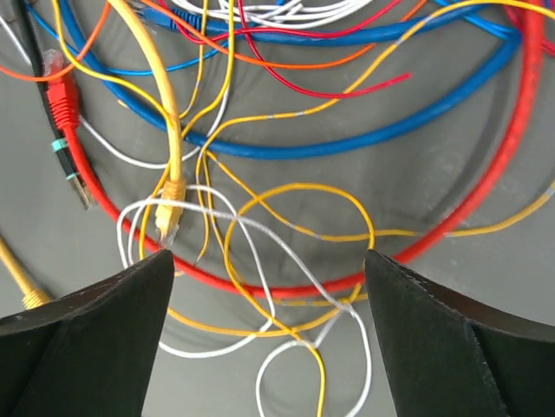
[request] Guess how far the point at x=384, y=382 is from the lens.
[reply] 7 inches
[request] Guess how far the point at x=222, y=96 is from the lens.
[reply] 7 inches
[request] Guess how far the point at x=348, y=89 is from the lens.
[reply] 6 inches
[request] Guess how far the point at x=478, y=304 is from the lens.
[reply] 4 inches
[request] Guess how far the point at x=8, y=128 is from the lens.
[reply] 8 inches
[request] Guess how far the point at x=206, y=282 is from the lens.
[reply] 7 inches
